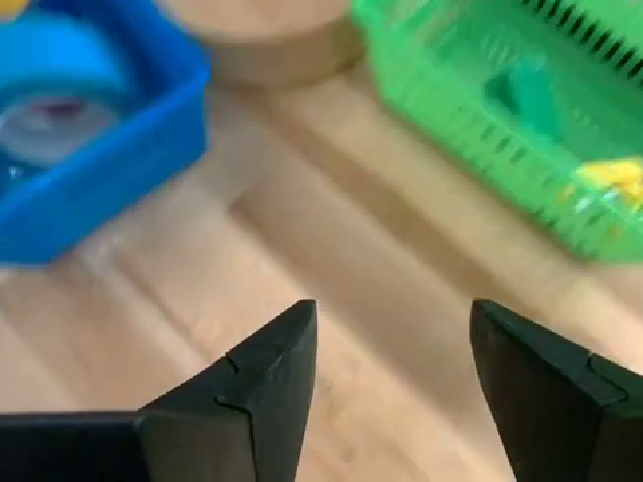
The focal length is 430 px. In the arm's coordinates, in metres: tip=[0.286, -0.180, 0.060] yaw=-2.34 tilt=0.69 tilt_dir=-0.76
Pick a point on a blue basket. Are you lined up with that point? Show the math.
Blue basket: pixel (19, 226)
Going straight down, the gripper lands at: (385, 344)
Offset right in the picture: about -0.123 m
Offset up in the picture: about 0.034 m
Picture right, in the arm's axes = (cos(yaw), sin(yaw)) = (cos(-2.34), sin(-2.34)) = (-0.696, -0.718)
Picture up, in the arm's axes = (-sin(yaw), cos(yaw)) = (0.718, -0.696)
Move = offset right * picture right + offset up * picture up = -0.123 * (-0.696, -0.718) + 0.034 * (0.718, -0.696) = (0.110, 0.065) m
Target = tip + move = (0.286, -0.180) + (0.110, 0.065) = (0.396, -0.115) m
Distance to move = sqrt(0.110^2 + 0.065^2) = 0.128 m
Lined up (within 0.02 m)? 0.128 >= 0.02, so no
